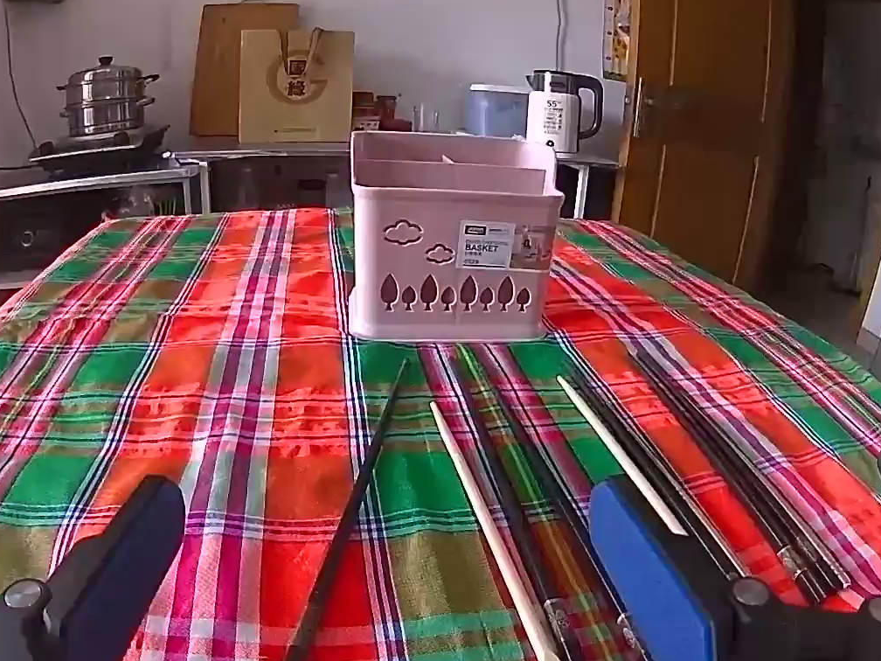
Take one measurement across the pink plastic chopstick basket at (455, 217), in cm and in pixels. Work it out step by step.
Physical span ≈ 13.9 cm
Edges: (355, 236), (554, 239)
Span in pixels = sqrt((554 - 355)^2 + (239 - 236)^2) = 199 px
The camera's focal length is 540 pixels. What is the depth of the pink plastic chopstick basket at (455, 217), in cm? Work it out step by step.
Distance from the camera = focal length * physical span / span in pixels = 540 * 13.9 / 199 = 37.7 cm
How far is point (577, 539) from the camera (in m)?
0.21
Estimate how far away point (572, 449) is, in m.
0.27
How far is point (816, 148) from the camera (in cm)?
248.5
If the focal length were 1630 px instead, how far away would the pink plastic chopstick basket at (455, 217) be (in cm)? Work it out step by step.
Distance from the camera = focal length * physical span / span in pixels = 1630 * 13.9 / 199 = 113.9 cm
